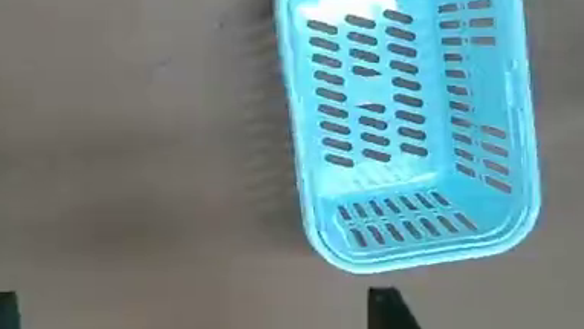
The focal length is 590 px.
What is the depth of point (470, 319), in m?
0.663
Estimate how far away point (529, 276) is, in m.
0.661
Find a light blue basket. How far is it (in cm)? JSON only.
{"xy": [404, 52], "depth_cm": 63.4}
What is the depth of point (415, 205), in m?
0.603
